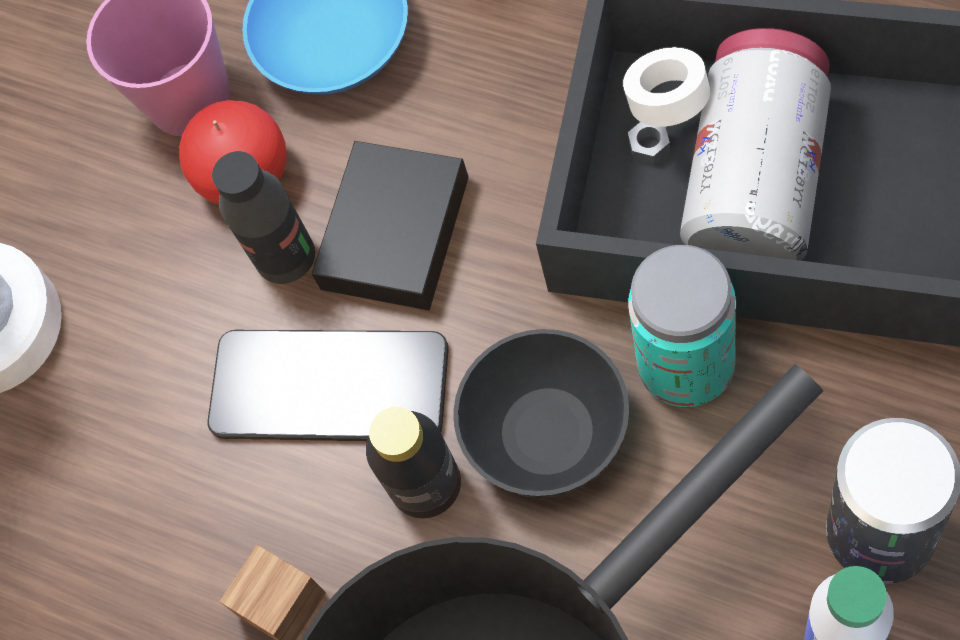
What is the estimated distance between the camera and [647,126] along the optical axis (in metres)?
1.100

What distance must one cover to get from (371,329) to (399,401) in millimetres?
61

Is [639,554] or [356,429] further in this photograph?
[356,429]

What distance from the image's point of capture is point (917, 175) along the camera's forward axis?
107.2 cm

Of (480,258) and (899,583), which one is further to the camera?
(480,258)

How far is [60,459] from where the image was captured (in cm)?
108.5

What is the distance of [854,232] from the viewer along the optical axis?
41.85 inches

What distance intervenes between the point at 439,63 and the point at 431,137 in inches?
2.39

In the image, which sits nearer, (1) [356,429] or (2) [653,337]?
(2) [653,337]

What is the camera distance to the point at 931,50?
1.062 m

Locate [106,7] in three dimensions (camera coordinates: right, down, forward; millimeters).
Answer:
(-258, -216, 1115)

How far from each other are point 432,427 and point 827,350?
0.867 ft

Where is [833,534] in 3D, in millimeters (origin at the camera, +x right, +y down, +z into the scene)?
(209, 127, 952)

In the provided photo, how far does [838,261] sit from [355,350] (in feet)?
1.063

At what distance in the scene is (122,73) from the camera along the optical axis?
3.750 feet

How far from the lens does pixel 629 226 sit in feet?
3.570

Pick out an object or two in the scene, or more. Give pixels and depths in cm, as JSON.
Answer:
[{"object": "bowl", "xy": [322, 41], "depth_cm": 118.1}, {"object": "jar", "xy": [683, 325], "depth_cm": 92.7}]

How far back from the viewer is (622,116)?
112.2cm
